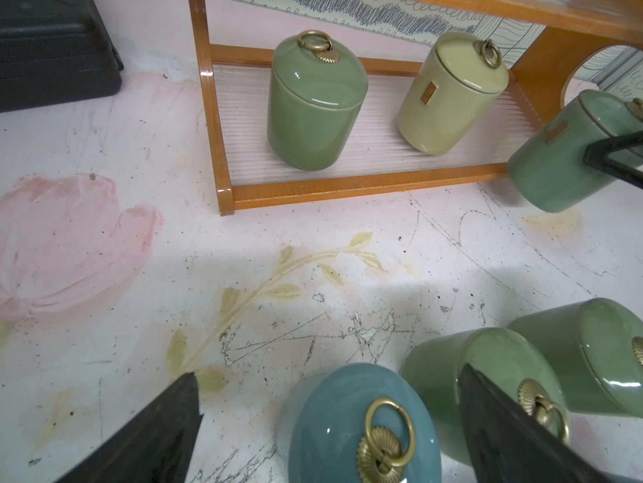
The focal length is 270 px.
The distance between the lens and the surface at (x=381, y=153) is 0.307 metres.
From the surface at (x=223, y=261) to the surface at (x=110, y=166) it is 0.123 metres.
The estimated depth of the surface at (x=253, y=363) from the camera is 0.199 metres.
